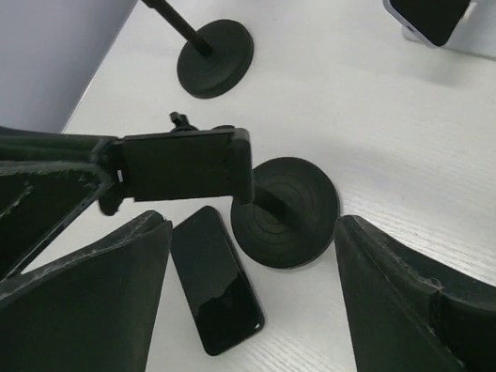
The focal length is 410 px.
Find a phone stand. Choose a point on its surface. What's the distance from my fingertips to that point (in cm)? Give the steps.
Where the fingertips would meet: pixel (251, 223), depth ≈ 14.9 cm
Phone stand: pixel (285, 224), depth ≈ 40.1 cm
Ahead = object depth − fingertip depth = 40.1 − 14.9 = 25.2 cm
Right of the fingertips ≈ 2.9 cm
Down from the fingertips ≈ 3.2 cm
Distance = √(ahead² + right² + down²) = √(25.2² + 2.9² + 3.2²) = 25.6 cm
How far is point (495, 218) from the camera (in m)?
0.33
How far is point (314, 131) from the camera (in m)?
0.43
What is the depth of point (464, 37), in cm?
38.4
